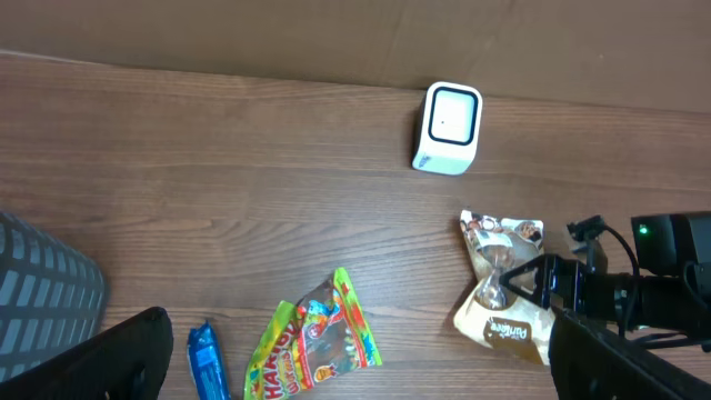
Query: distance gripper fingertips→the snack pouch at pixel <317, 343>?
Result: The distance separating the snack pouch at pixel <317, 343> from the fingertips is 38.0 cm.
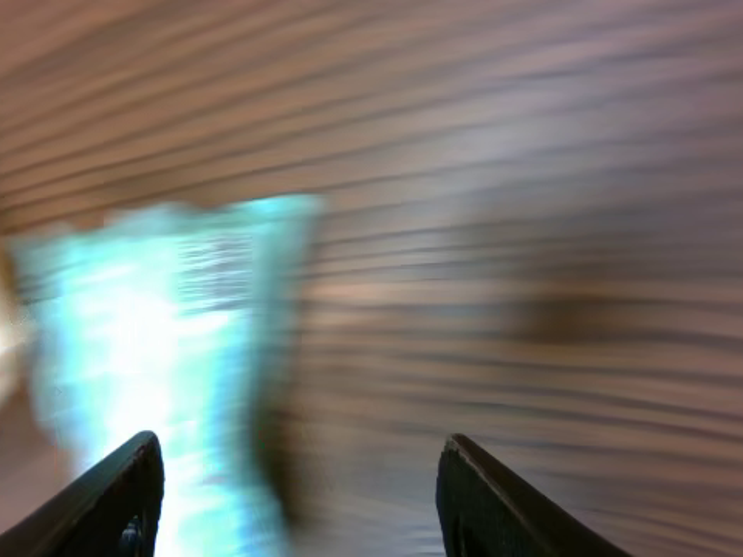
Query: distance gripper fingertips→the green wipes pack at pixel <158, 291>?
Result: The distance separating the green wipes pack at pixel <158, 291> from the fingertips is 8.4 cm.
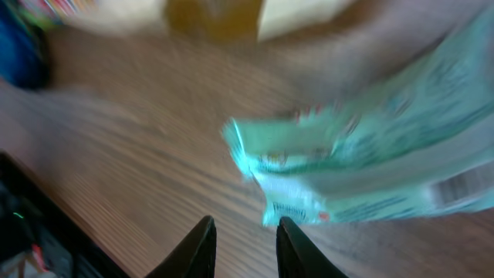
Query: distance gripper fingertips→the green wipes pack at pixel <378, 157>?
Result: The distance separating the green wipes pack at pixel <378, 157> from the fingertips is 6.2 cm.
